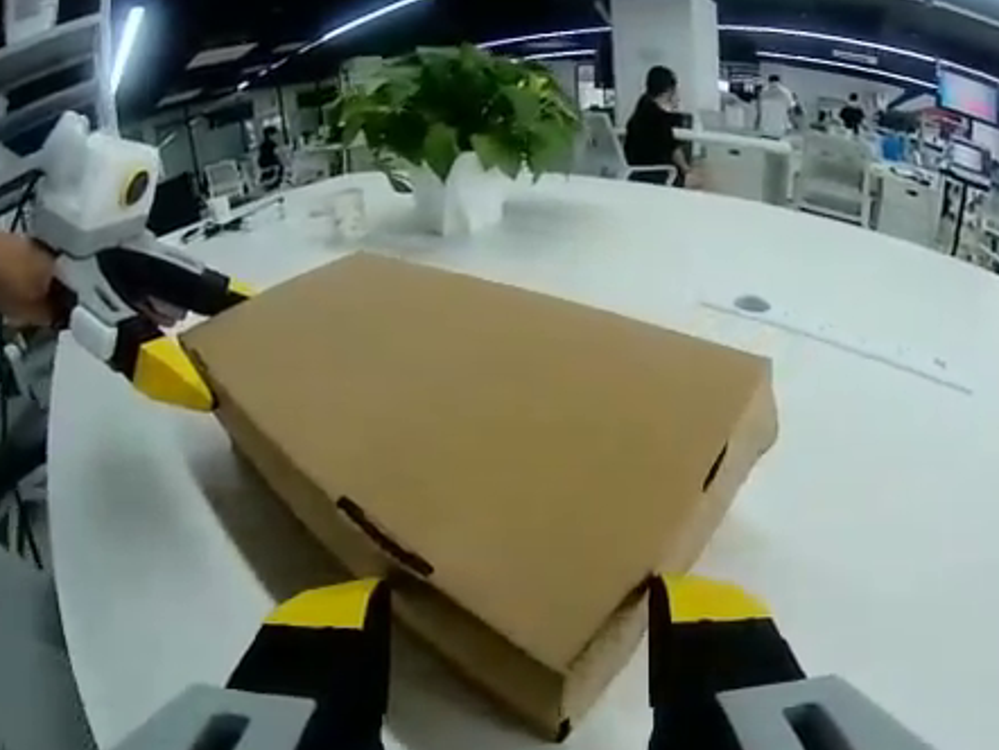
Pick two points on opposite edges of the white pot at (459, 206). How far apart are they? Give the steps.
Actual span ≈ 15.9 cm
Opposite edges: (415, 206), (512, 182)
Apparent span = √((512 − 415)² + (206 − 182)²) = 100 px
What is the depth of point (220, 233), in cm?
100.6
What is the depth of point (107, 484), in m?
0.260
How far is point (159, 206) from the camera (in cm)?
190.7
